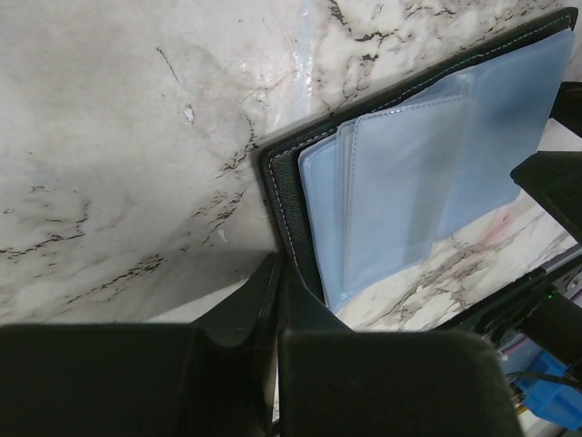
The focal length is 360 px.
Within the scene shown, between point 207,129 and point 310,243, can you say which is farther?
point 310,243

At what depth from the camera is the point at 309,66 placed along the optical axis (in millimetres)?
110

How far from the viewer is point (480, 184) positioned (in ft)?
0.609

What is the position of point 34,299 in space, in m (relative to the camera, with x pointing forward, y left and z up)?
(0.106, 0.078, -0.023)

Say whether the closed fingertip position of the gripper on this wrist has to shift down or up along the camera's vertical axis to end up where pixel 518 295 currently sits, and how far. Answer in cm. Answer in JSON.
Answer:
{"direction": "down", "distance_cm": 5.7}

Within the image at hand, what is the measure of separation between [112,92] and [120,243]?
4.6 cm

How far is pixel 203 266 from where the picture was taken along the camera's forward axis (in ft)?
0.435

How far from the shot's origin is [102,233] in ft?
0.346

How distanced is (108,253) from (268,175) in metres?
0.056

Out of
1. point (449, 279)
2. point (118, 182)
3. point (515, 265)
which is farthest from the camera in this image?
point (515, 265)

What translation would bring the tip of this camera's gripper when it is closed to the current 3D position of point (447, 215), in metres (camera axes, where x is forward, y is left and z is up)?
(0.036, -0.087, 0.023)

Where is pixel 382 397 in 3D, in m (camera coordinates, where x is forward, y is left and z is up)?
(0.029, -0.007, -0.014)

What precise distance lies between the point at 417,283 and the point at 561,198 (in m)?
0.125

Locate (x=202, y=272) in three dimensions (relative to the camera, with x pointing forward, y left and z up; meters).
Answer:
(0.134, 0.034, -0.019)

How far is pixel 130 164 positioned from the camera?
0.323 feet

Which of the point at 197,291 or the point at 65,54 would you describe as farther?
the point at 197,291

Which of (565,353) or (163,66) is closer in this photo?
(163,66)

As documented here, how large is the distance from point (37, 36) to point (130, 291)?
79 mm

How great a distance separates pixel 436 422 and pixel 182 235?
0.345ft

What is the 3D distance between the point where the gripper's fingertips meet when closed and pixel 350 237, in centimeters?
3.3

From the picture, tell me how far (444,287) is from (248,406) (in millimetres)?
237

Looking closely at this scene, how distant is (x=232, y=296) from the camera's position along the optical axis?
0.098m

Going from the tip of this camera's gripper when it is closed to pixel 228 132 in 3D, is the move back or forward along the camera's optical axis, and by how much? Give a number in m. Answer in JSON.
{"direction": "back", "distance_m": 0.041}

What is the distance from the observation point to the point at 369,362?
3.1 cm

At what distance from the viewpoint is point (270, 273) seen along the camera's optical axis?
120 mm

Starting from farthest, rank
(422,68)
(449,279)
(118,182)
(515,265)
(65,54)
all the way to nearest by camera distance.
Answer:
(515,265) > (449,279) > (422,68) > (118,182) > (65,54)

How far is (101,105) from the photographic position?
0.285 ft
